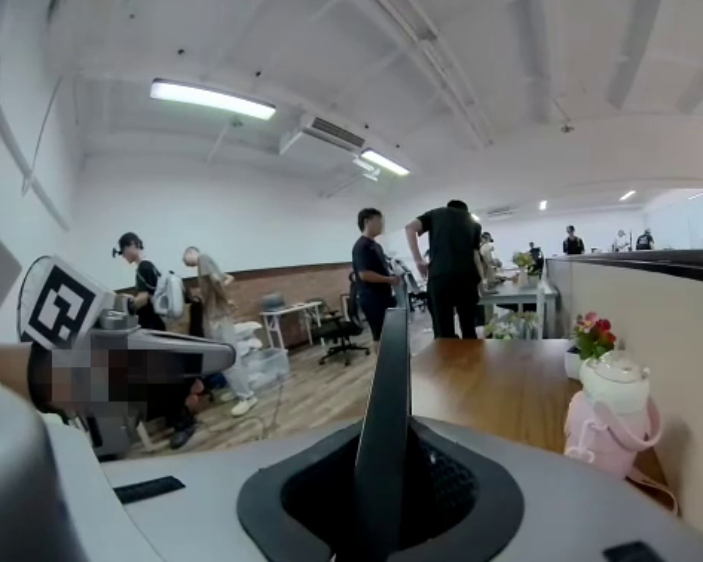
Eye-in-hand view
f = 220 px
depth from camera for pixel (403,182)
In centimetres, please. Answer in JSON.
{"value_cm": 511.0}
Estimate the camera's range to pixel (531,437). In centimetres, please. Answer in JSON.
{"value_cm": 23.7}
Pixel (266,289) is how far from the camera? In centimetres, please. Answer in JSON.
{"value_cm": 353.2}
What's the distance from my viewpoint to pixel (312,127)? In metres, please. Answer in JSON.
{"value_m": 2.313}
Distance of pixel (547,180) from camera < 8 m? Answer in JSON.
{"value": true}
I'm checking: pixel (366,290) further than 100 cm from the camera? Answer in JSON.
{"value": true}
